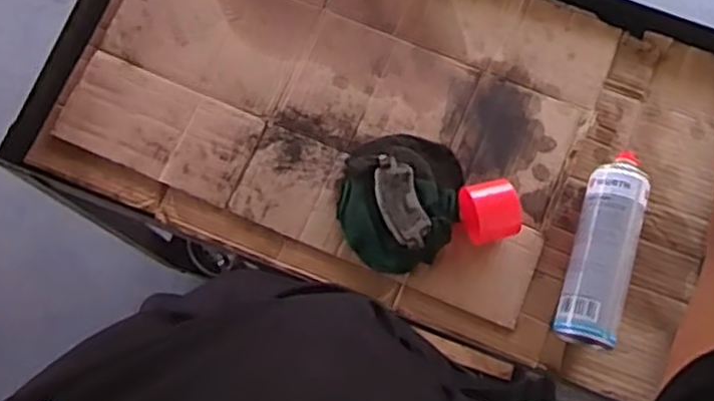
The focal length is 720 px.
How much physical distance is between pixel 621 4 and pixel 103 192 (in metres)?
0.66

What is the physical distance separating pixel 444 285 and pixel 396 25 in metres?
0.33

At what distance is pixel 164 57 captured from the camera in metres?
0.87

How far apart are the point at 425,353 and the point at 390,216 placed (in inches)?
6.61

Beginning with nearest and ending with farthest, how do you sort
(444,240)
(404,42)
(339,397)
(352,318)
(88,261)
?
(339,397) → (352,318) → (444,240) → (404,42) → (88,261)

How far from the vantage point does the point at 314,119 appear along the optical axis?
858mm

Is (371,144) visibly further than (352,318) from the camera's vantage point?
Yes

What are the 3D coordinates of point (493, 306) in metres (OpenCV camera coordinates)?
(0.150, 0.116, 0.790)

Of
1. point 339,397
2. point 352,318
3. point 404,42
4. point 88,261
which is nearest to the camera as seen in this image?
point 339,397

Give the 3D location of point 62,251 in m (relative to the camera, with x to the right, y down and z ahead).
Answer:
(-0.731, 0.126, 1.788)

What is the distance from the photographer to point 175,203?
32.68 inches

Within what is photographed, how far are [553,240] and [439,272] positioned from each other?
0.14m

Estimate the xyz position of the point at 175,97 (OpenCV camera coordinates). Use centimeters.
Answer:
(-21.6, -12.3, 86.1)

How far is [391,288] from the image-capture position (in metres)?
0.81

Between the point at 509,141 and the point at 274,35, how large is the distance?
313mm

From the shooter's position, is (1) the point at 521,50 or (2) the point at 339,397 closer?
(2) the point at 339,397

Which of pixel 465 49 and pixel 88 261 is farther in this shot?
pixel 88 261

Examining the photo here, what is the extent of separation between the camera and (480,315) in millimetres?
786

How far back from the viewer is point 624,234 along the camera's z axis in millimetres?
767

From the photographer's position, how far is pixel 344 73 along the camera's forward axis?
34.30 inches

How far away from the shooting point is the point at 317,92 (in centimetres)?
86.4

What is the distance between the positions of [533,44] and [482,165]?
6.42 inches

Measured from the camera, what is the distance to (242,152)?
84.6 cm
